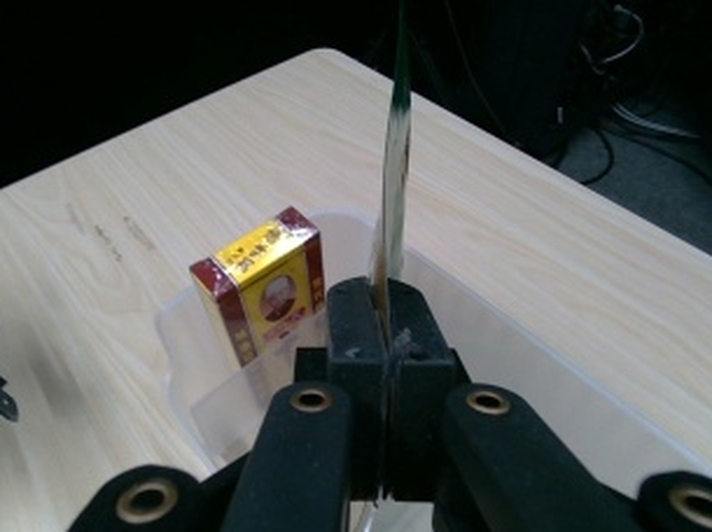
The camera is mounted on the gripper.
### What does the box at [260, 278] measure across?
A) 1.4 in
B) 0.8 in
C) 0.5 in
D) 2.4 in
D

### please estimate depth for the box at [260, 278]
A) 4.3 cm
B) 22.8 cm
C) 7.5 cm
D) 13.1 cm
B

